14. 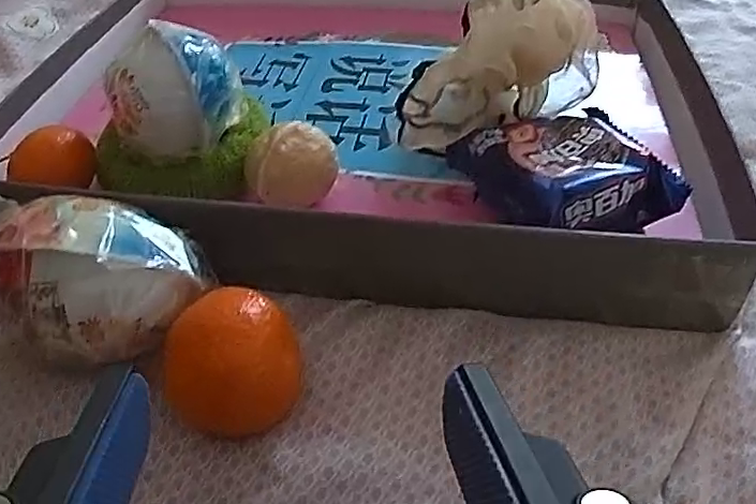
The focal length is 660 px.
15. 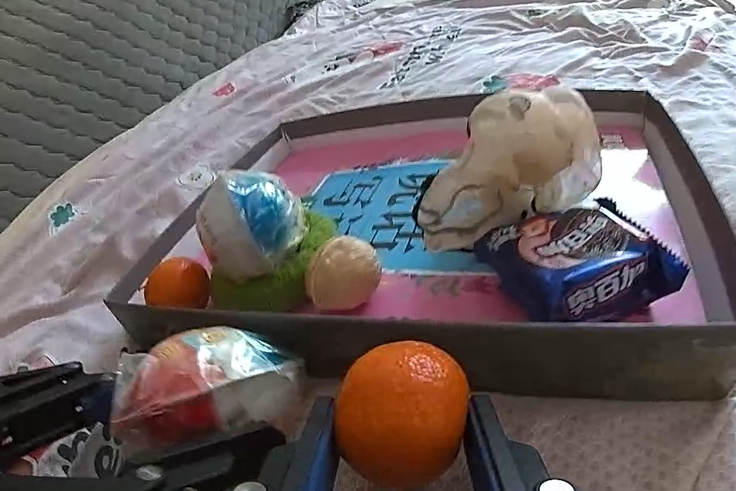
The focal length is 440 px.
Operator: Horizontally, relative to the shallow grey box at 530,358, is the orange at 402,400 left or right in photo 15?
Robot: left
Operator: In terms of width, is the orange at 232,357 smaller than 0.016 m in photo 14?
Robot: nope
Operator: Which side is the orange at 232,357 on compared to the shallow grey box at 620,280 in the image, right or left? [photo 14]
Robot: left
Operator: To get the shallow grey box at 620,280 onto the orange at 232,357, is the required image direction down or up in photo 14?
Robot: down
